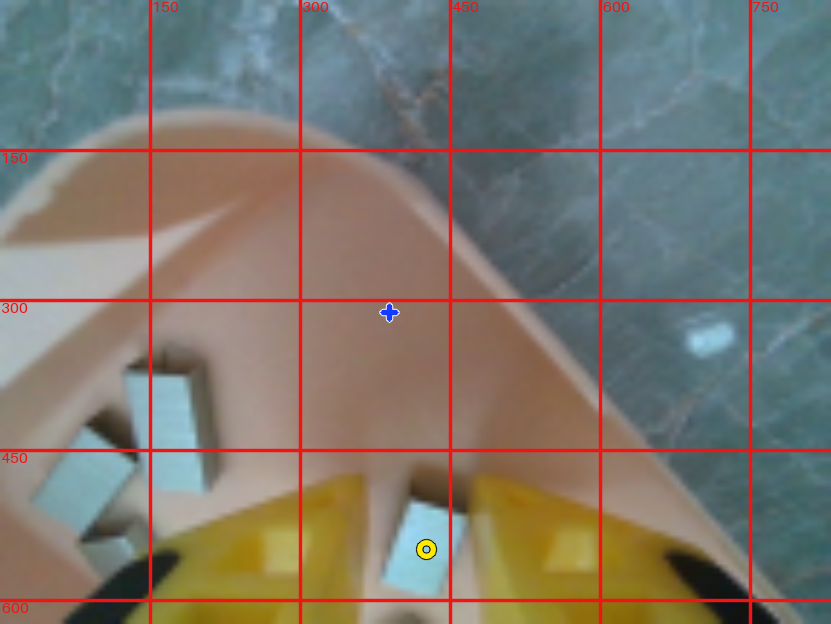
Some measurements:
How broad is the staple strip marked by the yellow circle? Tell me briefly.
0.012 m wide.
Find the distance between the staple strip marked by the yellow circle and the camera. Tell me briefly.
About 0.097 m.
